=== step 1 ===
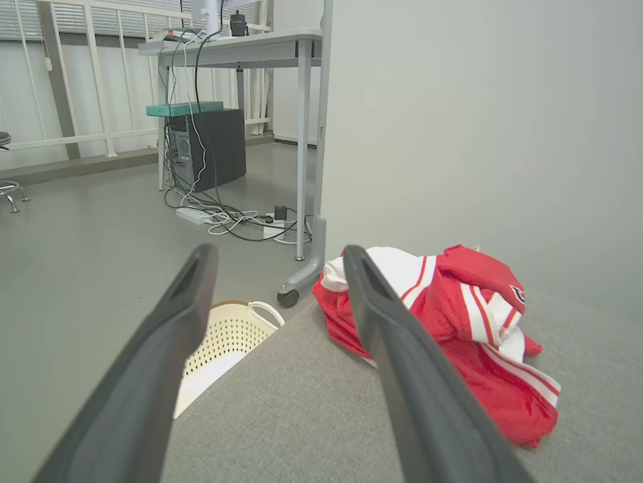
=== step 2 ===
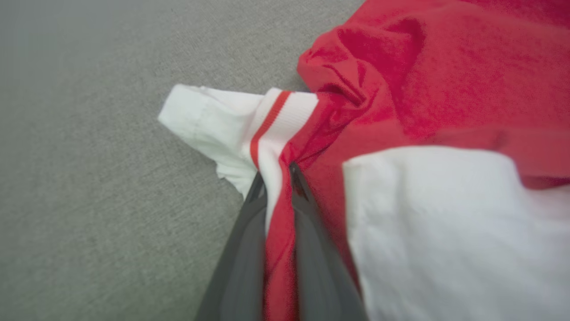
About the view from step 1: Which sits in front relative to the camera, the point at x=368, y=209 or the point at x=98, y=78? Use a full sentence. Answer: Comparing how far the point at x=368, y=209 and the point at x=98, y=78 are from the camera, the nearer is the point at x=368, y=209.
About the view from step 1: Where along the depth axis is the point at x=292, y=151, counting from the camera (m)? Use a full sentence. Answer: The distance from the camera to the point at x=292, y=151 is 2.92 meters.
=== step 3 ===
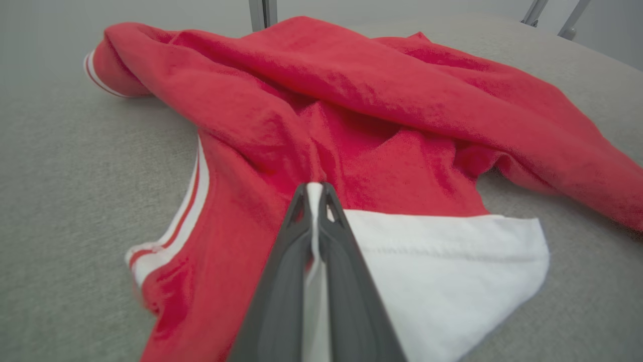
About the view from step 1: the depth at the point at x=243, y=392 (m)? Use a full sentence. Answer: The camera is separated from the point at x=243, y=392 by 0.30 meters.
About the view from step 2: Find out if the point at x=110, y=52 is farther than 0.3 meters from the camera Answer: No.
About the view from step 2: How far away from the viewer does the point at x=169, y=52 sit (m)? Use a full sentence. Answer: The estimated depth of the point at x=169, y=52 from the camera is 0.15 meters.
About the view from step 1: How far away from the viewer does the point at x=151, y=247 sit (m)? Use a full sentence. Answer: The scene depth at the point at x=151, y=247 is 1.30 meters.
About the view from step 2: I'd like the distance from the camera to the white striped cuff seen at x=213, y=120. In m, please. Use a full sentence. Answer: The camera sees the white striped cuff seen at x=213, y=120 at a depth of 0.09 meters.
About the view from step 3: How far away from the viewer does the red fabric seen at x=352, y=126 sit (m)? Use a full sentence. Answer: Relative to the camera, the red fabric seen at x=352, y=126 sits at a depth of 0.15 meters.
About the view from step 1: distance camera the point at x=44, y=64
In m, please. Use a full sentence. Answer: The z-distance from the camera to the point at x=44, y=64 is 1.85 meters.
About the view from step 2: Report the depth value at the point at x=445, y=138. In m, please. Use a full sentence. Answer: The distance between the lens and the point at x=445, y=138 is 0.09 meters.
